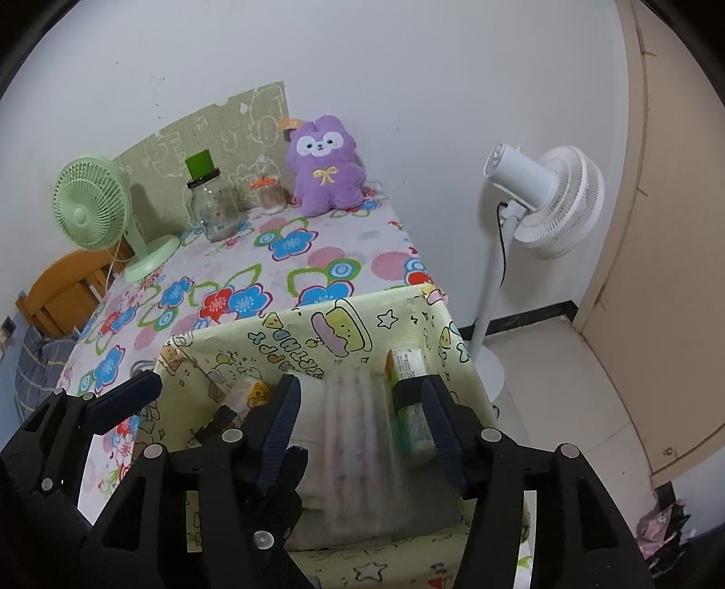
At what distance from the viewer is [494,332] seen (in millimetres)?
1135

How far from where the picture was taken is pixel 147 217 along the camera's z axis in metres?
0.565

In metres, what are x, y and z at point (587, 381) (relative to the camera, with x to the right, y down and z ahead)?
(0.962, 0.301, 0.861)

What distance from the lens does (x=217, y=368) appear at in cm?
19.1

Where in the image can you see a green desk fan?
[95, 208]

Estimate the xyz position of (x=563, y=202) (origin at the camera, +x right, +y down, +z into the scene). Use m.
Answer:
(0.405, -0.216, 0.419)

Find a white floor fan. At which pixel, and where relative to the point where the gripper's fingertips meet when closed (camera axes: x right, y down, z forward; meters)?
[544,199], offset (0.394, -0.274, 0.340)

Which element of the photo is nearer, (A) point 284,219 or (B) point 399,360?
(B) point 399,360

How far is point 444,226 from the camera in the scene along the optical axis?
72.3 cm

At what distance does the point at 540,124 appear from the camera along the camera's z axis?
0.508 metres

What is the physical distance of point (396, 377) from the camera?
17.1cm

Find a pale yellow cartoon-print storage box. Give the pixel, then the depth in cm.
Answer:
[399, 313], 17.8 cm

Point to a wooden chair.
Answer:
[59,294]

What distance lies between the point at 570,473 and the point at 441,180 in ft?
2.314

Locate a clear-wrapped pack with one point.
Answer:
(358, 431)

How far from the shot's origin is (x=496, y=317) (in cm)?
106.6

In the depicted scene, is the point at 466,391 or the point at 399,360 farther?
the point at 399,360

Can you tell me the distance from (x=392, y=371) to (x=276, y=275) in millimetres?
263

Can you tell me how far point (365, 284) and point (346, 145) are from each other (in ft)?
1.060

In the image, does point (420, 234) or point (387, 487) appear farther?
point (420, 234)

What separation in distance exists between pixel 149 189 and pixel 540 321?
1563 millimetres

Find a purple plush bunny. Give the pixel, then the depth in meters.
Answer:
[326,168], 0.463 meters

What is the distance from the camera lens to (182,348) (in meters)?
0.173
